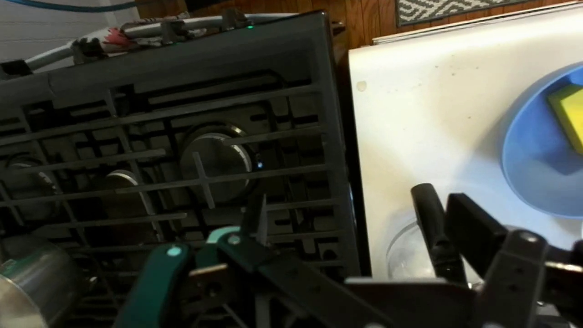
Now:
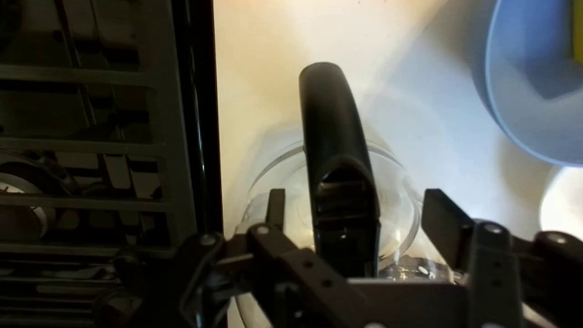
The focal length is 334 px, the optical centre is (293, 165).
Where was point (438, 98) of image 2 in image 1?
[495, 182]
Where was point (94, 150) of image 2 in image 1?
[308, 237]
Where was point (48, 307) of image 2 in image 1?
out of view
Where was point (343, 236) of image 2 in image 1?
[449, 269]
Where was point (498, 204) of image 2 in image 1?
[561, 240]
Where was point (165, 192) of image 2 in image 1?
[342, 255]
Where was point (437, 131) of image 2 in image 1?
[499, 200]
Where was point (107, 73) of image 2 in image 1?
[316, 201]
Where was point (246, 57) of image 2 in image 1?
[377, 179]
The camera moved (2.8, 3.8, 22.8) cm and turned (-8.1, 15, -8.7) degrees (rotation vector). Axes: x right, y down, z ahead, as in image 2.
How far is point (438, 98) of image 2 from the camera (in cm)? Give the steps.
Same point in image 1: (495, 182)
Lens distortion: small
With the camera's turn undone = (495, 182) rotated by (8.1, -15, 8.7) degrees = (389, 156)
Shift in y = 156 - 98 = 58 px
Pixels from centre = 156 - 165 = -9 px
Depth = (focal length × move down - pixels from centre × move ahead) / shift = (334 × 3.8 - (-9) × 22.8) / 58 = (1269.2 - (-205.2)) / 58 = 1474.4 / 58 = 25.4 cm
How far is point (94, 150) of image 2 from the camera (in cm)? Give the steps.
Same point in image 1: (308, 237)
Lens distortion: small
With the camera's turn undone = (308, 237) rotated by (8.1, -15, 8.7) degrees = (213, 185)
Shift in x = 213 - 94 = 119 px
Pixels from centre = 213 - 293 = -80 px
Depth = (focal length × move right - pixels from centre × move ahead) / shift = (334 × 2.8 - (-80) × 22.8) / 119 = (935.2 - (-1824)) / 119 = 2759.2 / 119 = 23.2 cm
